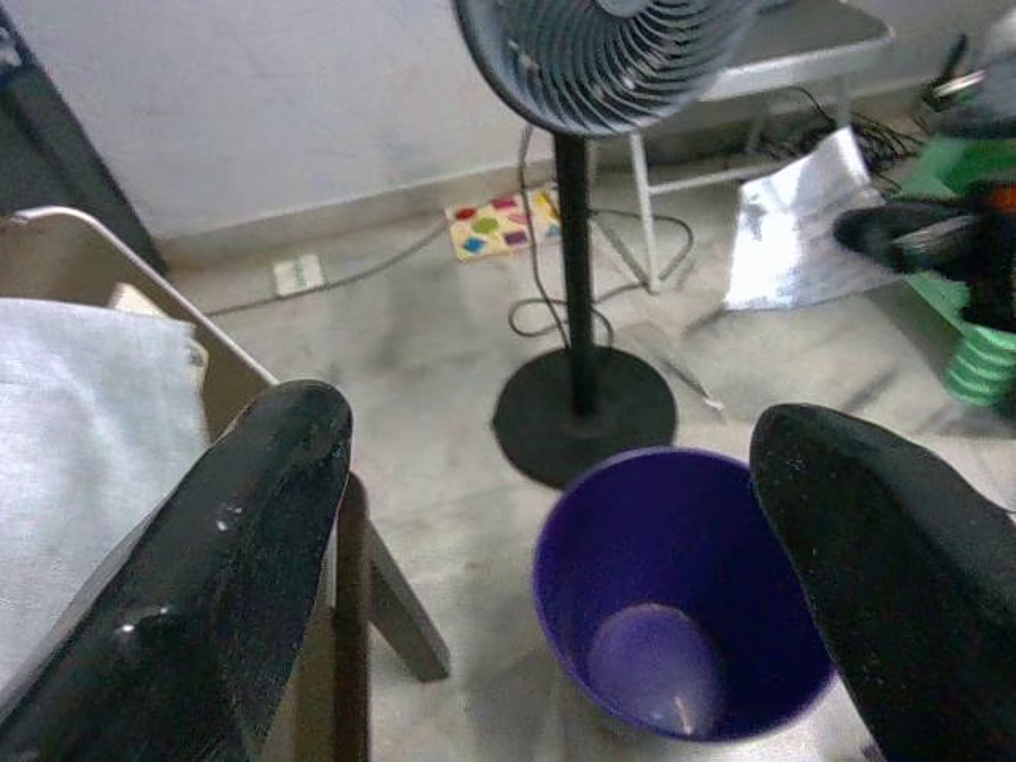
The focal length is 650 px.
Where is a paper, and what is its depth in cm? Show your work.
Pixel: (788, 262)
Edges: (782, 169), (815, 302)
Span in pixels = √((815 − 782)² + (302 − 169)²) = 137 px
True span ≈ 7.3 cm
Depth = focal length × true span / span in pixels = 650 × 7.3 / 137 = 34.6 cm
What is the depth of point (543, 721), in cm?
77.9
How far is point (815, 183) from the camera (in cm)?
32.6
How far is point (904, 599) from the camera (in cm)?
6.7
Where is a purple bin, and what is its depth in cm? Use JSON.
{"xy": [672, 610], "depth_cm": 82.3}
